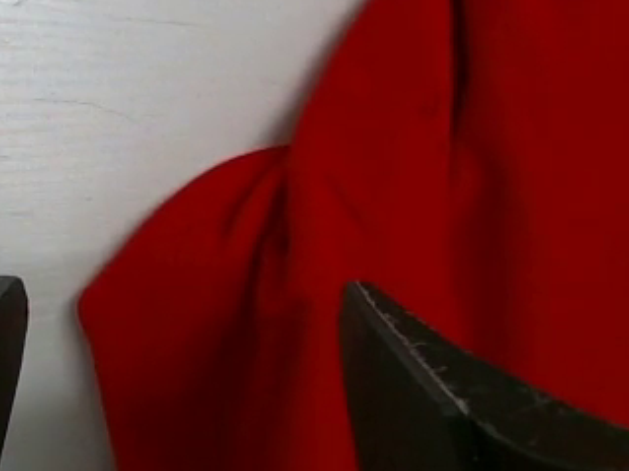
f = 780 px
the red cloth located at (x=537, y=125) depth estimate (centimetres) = 22.6
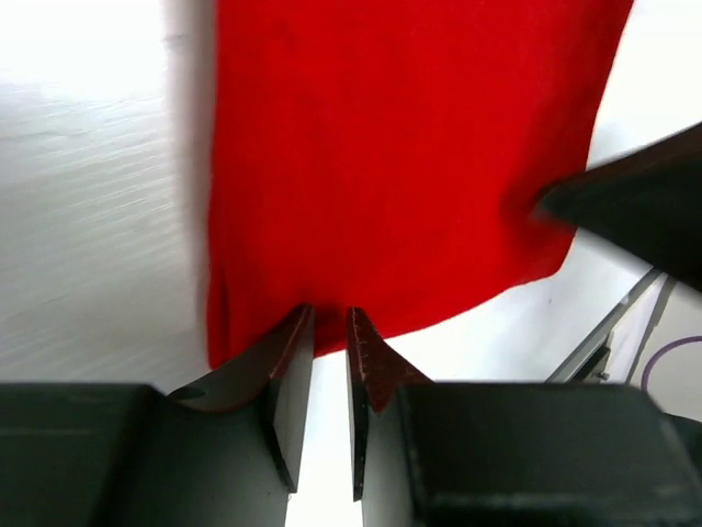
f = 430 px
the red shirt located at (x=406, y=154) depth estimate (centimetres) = 16.1
